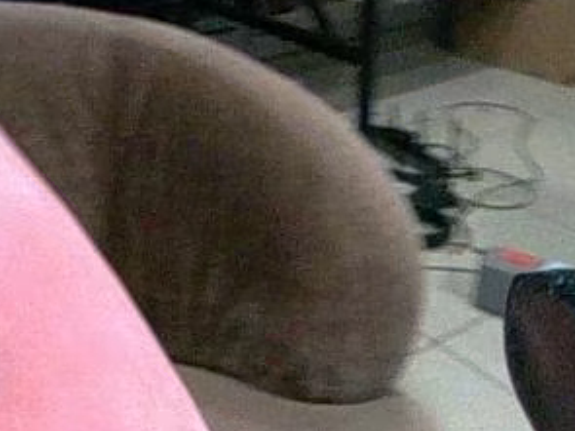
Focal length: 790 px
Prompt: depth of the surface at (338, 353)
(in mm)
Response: 704

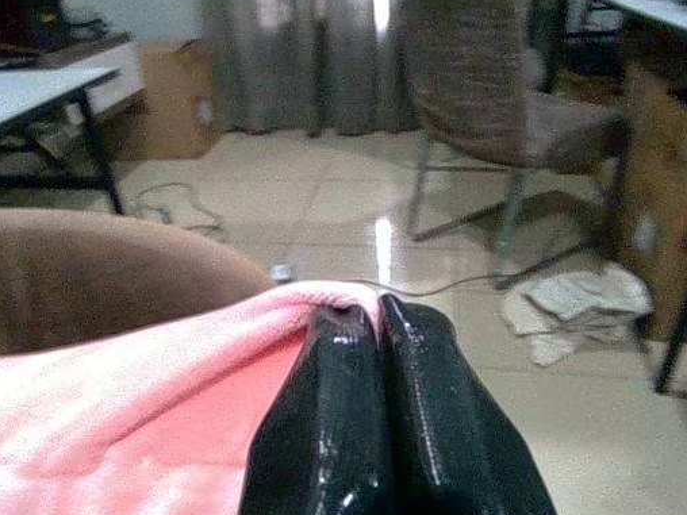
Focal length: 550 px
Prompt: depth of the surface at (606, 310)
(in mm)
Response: 1234

